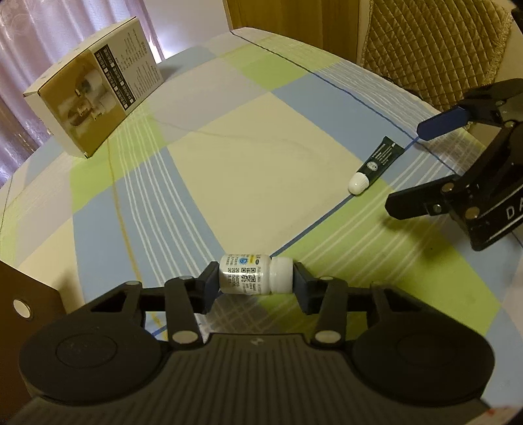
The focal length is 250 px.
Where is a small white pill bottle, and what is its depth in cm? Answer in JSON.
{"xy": [244, 273], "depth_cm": 14.1}
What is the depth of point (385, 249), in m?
0.167
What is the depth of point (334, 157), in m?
0.219
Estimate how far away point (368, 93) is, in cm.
26.5
